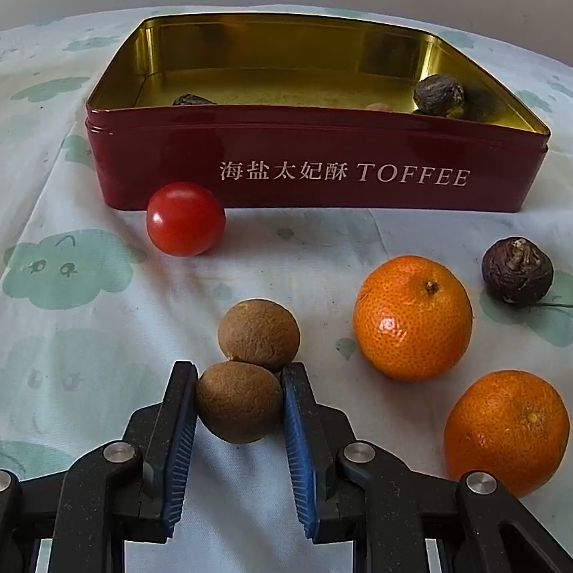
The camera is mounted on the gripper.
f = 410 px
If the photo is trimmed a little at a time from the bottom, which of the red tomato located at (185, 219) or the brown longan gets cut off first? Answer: the brown longan
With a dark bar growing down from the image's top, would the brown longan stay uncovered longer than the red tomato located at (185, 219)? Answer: yes
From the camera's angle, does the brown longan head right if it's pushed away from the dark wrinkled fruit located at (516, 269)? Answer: no
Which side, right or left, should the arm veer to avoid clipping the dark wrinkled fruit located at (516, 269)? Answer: left
